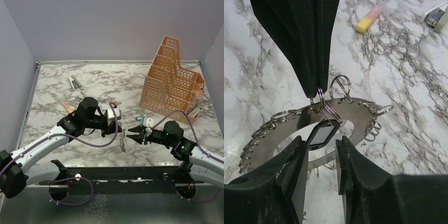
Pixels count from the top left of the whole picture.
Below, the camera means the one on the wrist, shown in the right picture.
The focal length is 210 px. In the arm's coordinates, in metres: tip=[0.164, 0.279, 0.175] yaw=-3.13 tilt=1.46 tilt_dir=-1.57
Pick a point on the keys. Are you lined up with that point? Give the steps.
Keys: at (253, 148)
Spot straight below the gripper: (312, 193)
Error right in the image ≈ -0.049 m
Error up in the image ≈ -0.004 m
Image right, in the arm's axes = (cos(yaw), sin(yaw)) = (cos(-3.13), sin(-3.13)) = (-1.000, -0.012)
Image up, in the arm's axes = (-sin(yaw), cos(yaw)) = (0.012, -1.000)
Move = error right * image right + error up * image up = -0.049 * (-1.000, -0.012) + (-0.004) * (0.012, -1.000) = (0.049, 0.005) m
Target = tip + move = (0.164, 0.279) + (0.049, 0.005) = (0.213, 0.284) m
Length of the move = sqrt(0.049^2 + 0.005^2) = 0.049 m
Lined up (within 0.02 m)? 0.049 >= 0.02, so no
